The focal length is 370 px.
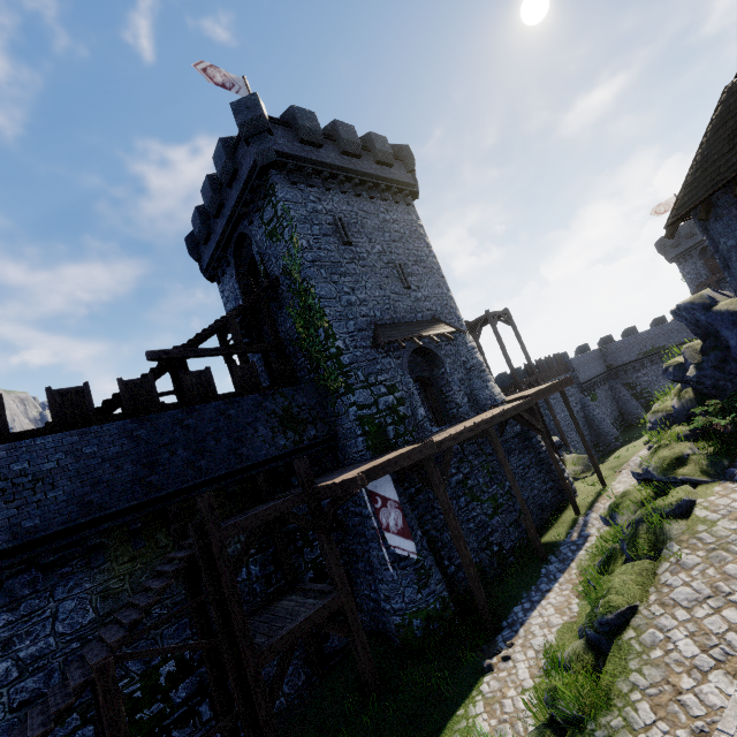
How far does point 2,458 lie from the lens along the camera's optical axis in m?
9.50

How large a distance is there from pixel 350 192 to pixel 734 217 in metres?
15.6

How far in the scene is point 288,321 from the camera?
1797 centimetres

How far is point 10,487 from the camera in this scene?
30.9 feet

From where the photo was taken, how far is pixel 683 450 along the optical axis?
11.8 m

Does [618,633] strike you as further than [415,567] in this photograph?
No

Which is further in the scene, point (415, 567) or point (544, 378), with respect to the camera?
point (544, 378)

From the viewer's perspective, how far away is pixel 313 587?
1191 cm

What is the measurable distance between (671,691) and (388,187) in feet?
74.0

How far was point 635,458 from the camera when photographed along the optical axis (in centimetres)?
2188

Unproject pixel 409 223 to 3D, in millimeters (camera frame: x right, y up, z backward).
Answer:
(2442, 8634, -22016)

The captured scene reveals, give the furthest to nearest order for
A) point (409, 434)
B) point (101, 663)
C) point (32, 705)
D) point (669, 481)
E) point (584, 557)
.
point (409, 434)
point (584, 557)
point (669, 481)
point (32, 705)
point (101, 663)

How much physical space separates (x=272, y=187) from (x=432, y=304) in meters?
10.0

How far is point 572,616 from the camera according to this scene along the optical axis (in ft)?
34.8

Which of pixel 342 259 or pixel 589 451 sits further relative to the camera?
pixel 589 451

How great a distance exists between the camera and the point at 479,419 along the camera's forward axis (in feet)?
50.8

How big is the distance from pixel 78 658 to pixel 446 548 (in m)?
11.3

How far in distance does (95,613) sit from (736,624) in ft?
47.2

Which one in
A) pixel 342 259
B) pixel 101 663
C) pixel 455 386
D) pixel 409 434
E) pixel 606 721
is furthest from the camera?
pixel 455 386

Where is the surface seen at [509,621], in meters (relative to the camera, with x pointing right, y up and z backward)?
(4.42, -7.92, -11.54)

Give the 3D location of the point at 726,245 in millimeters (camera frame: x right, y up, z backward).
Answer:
(11909, 4085, -12273)

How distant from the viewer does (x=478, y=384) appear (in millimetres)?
20156

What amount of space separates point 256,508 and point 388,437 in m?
5.92
